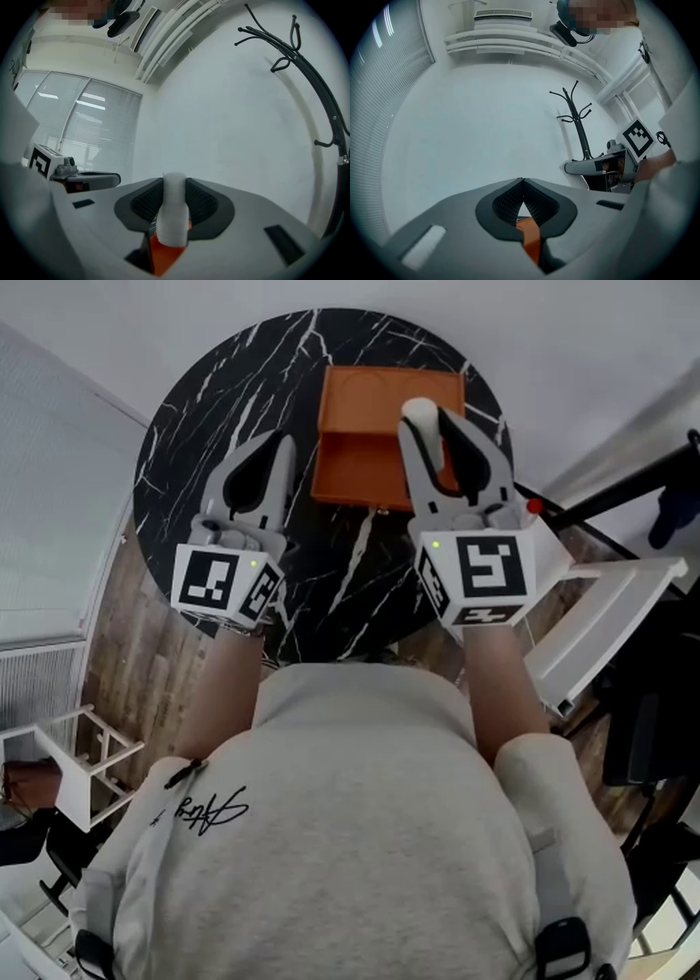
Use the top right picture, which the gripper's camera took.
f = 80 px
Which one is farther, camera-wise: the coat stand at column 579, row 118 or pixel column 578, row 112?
pixel column 578, row 112

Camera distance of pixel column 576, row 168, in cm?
54.0

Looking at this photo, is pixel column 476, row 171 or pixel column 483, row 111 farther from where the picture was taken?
pixel column 483, row 111

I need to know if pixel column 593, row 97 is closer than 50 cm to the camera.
no

